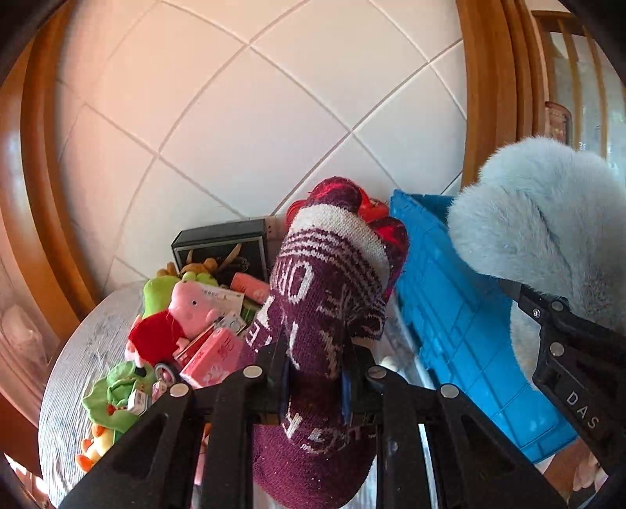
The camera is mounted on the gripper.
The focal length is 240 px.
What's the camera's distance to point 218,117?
56.2 cm
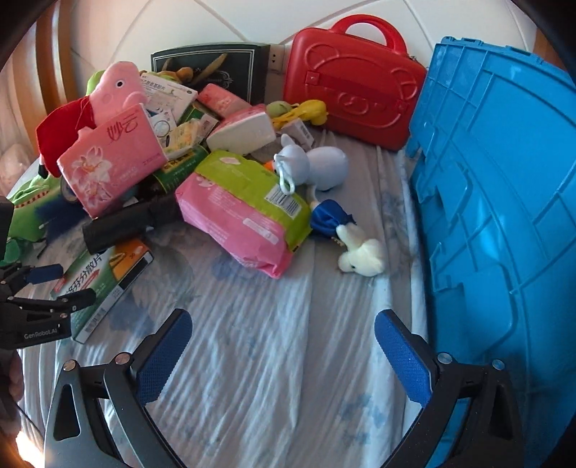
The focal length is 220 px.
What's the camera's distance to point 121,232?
17.7 cm
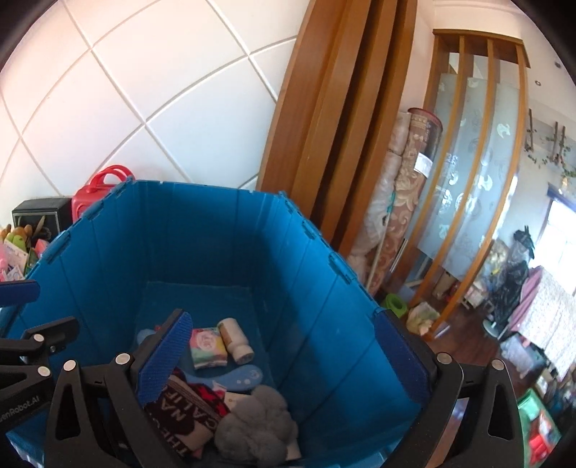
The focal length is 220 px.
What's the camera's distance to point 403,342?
7.7 cm
